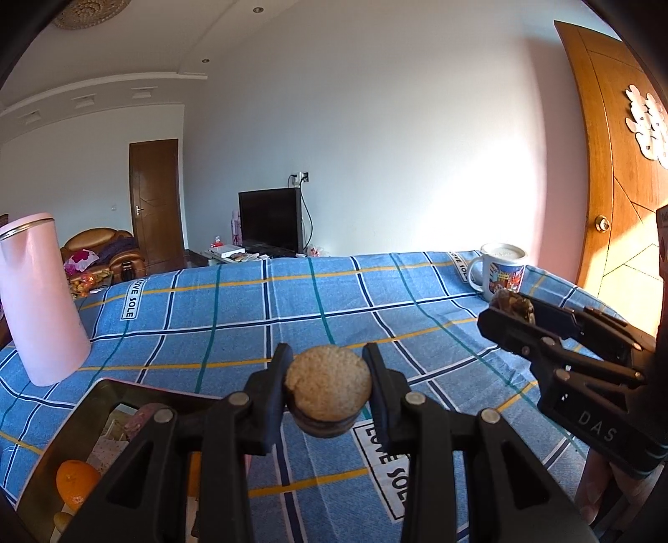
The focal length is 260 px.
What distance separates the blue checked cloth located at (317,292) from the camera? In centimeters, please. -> Maybe 39.0cm.
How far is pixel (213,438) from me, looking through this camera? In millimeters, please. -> It's 58mm away.
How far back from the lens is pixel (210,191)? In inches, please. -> 110.5in.
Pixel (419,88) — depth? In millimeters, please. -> It's about 944mm away.
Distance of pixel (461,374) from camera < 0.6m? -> Yes.
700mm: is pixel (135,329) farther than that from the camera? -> No.
